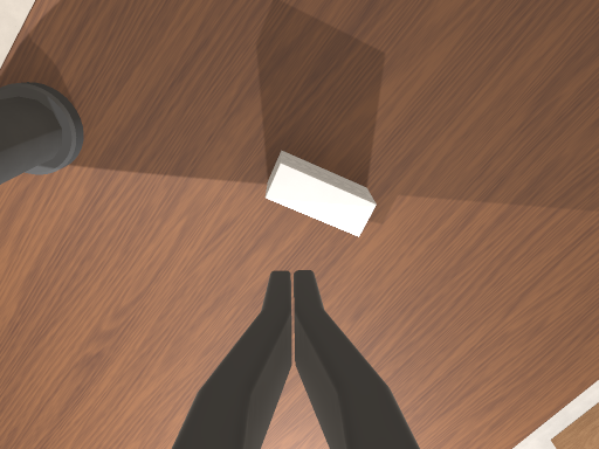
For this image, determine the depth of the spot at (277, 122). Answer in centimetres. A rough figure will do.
45
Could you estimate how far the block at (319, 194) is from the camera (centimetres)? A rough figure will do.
42
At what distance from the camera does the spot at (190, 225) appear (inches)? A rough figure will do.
19
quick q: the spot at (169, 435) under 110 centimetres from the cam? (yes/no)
yes
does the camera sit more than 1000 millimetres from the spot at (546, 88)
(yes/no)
no
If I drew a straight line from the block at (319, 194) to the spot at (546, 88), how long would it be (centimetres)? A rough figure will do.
26
